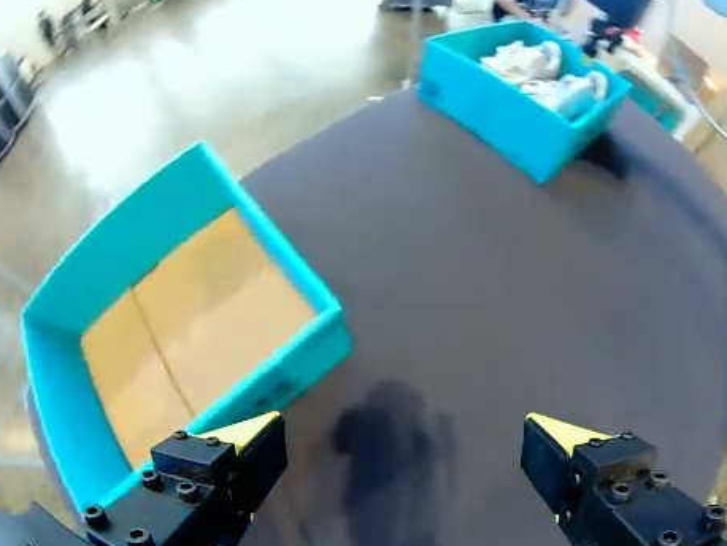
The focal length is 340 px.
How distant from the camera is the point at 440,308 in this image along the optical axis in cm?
41.4

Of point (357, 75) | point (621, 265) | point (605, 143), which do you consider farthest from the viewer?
point (357, 75)

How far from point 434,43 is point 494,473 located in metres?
0.653

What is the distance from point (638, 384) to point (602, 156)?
47.3cm

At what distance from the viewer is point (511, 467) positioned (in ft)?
1.059

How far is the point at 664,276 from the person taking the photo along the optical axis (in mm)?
422

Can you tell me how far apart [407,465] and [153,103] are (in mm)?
2890

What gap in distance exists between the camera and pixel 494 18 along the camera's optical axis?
1526 millimetres

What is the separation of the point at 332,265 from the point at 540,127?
37.2 cm

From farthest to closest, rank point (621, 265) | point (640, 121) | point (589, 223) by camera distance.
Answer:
point (640, 121) > point (589, 223) > point (621, 265)

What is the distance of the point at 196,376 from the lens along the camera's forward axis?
37.8cm

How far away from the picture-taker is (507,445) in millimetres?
335

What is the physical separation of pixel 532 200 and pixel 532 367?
0.895ft

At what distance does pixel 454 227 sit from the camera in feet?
1.526

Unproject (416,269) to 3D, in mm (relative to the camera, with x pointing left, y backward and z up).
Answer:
(-70, -439, 5)

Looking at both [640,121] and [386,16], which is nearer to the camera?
[640,121]

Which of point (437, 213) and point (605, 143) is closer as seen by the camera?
point (437, 213)

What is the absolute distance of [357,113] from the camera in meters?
0.582

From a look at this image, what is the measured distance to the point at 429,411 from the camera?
360 mm

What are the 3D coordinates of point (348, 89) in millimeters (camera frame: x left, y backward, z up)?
(126, -1908, 1162)

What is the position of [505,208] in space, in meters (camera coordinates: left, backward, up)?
(-0.217, -0.480, 0.102)

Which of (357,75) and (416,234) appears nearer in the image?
(416,234)

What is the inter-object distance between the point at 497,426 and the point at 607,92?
2.417 feet
